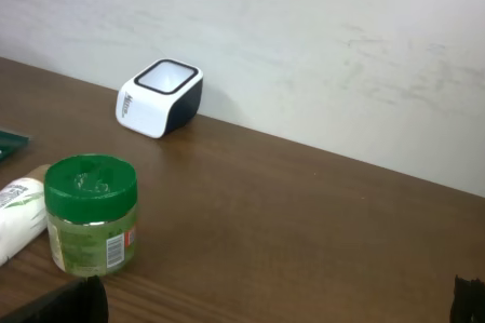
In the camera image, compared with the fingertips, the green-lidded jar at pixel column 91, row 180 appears higher.
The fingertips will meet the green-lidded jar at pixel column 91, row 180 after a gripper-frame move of 5.4 inches to the left, 1.8 inches down and 6.6 inches forward.
